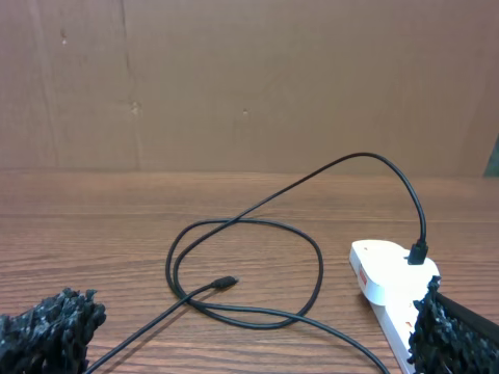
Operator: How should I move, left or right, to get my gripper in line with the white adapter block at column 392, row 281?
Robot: Right.
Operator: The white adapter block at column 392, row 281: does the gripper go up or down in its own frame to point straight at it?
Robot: Down.
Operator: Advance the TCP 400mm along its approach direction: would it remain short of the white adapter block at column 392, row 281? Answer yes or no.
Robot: No.
